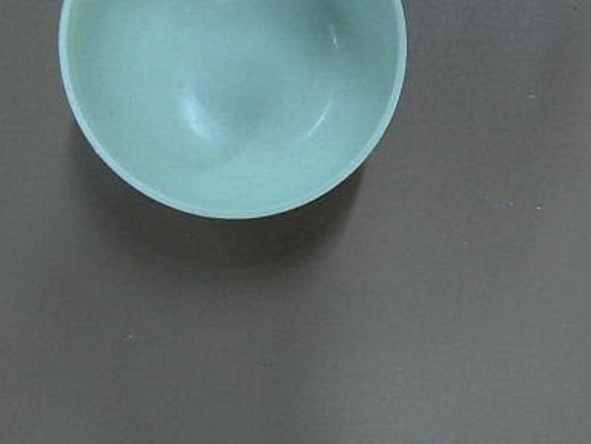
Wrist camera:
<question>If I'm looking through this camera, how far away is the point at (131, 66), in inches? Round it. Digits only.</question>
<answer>13</answer>
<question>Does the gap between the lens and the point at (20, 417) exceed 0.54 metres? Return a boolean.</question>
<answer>false</answer>
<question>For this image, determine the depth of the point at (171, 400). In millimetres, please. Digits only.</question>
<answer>340</answer>
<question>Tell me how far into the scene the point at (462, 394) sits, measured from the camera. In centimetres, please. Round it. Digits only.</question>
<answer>33</answer>
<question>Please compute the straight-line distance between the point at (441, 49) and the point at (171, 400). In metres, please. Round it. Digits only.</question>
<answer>0.21</answer>
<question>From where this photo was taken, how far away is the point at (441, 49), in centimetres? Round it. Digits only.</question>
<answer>33</answer>
